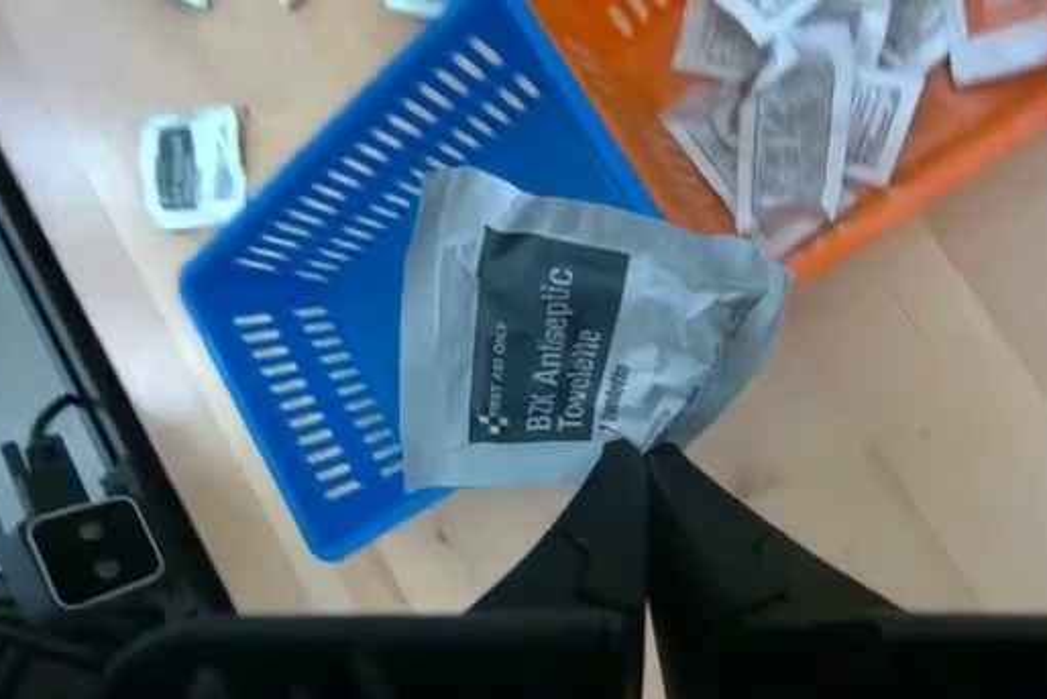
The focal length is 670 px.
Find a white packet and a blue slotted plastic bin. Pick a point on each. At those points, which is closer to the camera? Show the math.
White packet: pixel (192, 170), depth ≈ 28.9 cm
Blue slotted plastic bin: pixel (473, 102), depth ≈ 21.3 cm
Comparison: 21.3 < 28.9
Answer: blue slotted plastic bin
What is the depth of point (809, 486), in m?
0.214
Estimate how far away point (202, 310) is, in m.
0.223
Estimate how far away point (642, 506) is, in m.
0.080
